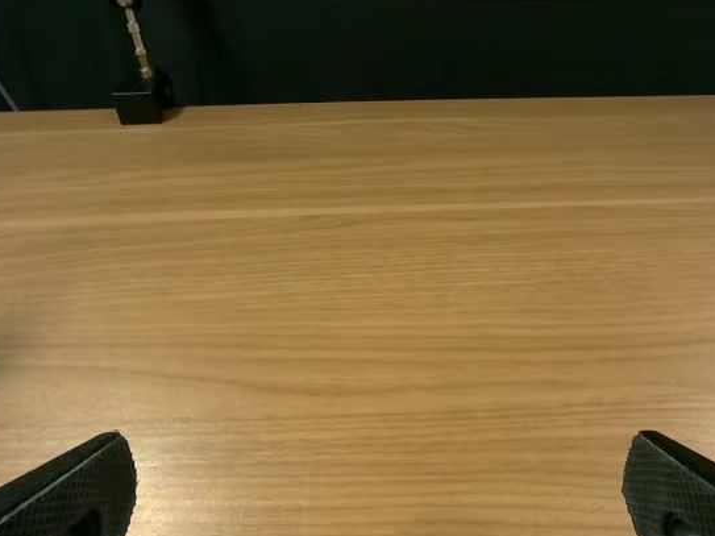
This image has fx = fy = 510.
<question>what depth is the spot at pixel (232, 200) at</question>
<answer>17.0 inches.</answer>
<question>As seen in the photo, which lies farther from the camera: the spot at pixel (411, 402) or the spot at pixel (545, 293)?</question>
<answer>The spot at pixel (545, 293).</answer>
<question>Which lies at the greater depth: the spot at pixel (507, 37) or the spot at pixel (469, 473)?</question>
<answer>The spot at pixel (507, 37).</answer>
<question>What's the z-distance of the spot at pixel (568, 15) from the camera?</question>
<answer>23.4 inches.</answer>
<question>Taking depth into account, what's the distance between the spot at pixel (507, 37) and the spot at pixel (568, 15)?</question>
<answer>2.9 inches.</answer>
